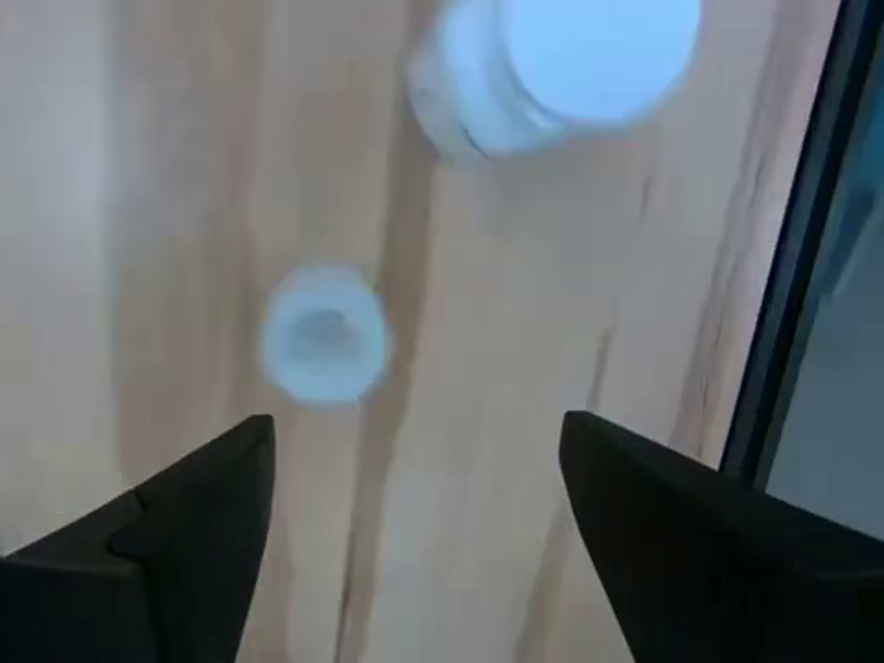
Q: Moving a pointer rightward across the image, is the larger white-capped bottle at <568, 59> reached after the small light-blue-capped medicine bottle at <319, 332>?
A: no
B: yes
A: B
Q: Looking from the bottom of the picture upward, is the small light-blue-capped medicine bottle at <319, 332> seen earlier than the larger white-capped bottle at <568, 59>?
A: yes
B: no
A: A
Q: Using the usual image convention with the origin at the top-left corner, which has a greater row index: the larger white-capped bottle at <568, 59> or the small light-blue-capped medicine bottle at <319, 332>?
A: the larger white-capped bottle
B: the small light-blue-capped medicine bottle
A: B
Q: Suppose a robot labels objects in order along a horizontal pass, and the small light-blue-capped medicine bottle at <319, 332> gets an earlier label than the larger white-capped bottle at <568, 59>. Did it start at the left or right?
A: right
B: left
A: B
